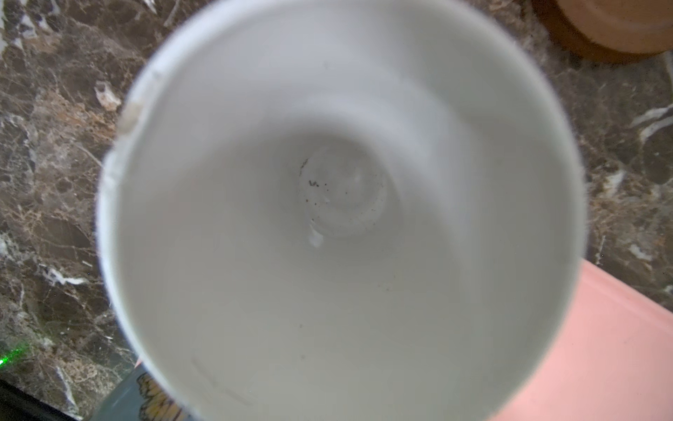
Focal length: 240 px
In this picture, how far from the camera is the surface at (91, 49) (m)?
=> The camera sees the surface at (91, 49) at a depth of 0.138 meters.
how much further is the surface at (57, 245) than the surface at (489, 15) from the cam
Report lengths in m.
=> The depth gap between the surface at (489, 15) and the farther surface at (57, 245) is 0.037 meters.
Tell me how far into the scene the surface at (561, 365) sits, measured from the camera. Report lengths in m.
=> The distance between the lens and the surface at (561, 365) is 0.157 meters.
Tell me the distance between the camera and the surface at (104, 28). Report lengths in m.
=> The z-distance from the camera to the surface at (104, 28) is 0.136 meters.
How much is the distance from the surface at (489, 15) to the surface at (104, 28) (m)?
=> The surface at (104, 28) lies at a distance from the surface at (489, 15) of about 0.215 meters.
Tell me the distance from the viewpoint to the surface at (609, 320). Report lengths in m.
=> The range from the camera to the surface at (609, 320) is 0.149 meters.
